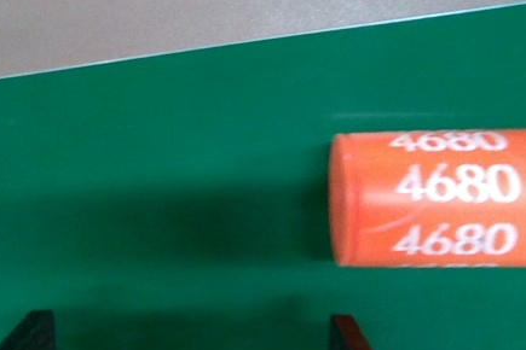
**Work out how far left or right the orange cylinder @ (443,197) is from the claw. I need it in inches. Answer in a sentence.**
Measured left/right from the fingertips, the orange cylinder @ (443,197) sits 3.0 inches right.

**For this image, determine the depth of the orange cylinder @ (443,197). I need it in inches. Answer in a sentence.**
Along the camera's viewing axis, the orange cylinder @ (443,197) is 5.5 inches out.

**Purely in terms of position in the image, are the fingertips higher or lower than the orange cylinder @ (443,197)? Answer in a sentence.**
The fingertips are lower in the image.

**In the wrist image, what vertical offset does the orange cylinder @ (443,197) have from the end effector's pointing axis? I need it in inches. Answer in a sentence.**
In tool coordinates, the vertical delta from the gripper's pointing axis to the orange cylinder @ (443,197) is 2.0 inches up.

